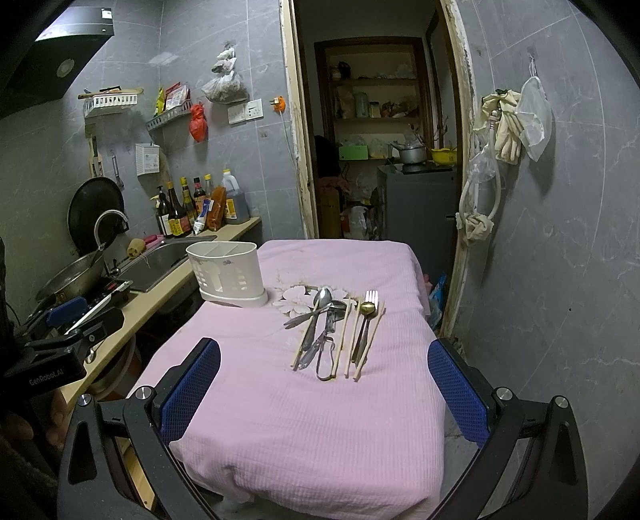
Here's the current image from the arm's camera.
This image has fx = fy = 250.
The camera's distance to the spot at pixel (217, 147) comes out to 99.2 cm.
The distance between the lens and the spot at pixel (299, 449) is 23.6 cm.
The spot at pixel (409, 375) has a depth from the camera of 32.3 cm.
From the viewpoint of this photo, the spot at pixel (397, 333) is 40.3 cm away.
